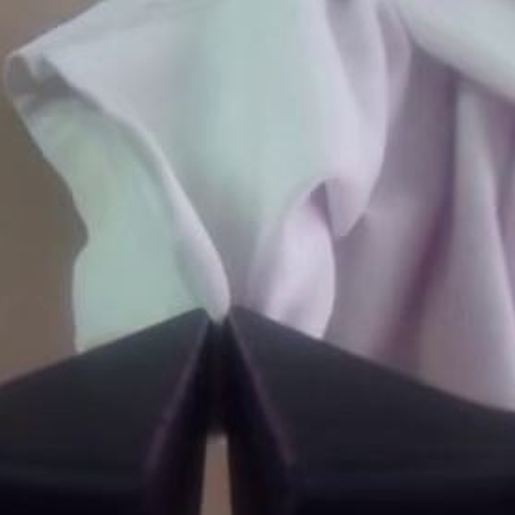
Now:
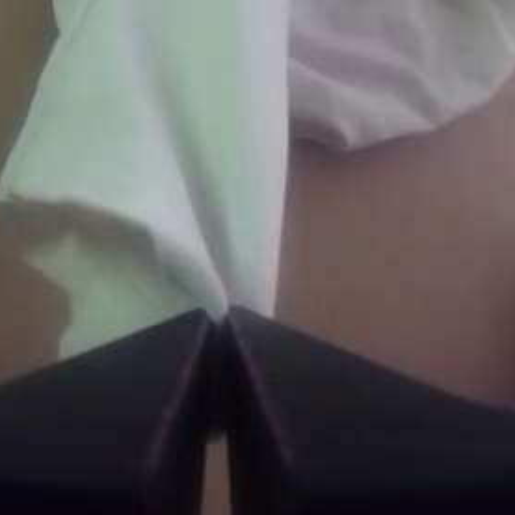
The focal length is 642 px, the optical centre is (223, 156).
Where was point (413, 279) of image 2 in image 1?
out of view
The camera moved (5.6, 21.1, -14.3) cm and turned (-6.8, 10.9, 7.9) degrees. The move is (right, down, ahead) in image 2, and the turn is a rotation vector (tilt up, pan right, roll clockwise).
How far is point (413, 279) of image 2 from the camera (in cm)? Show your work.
Match in image 1: out of view, so can't triangulate
Depth: about 34.7 cm
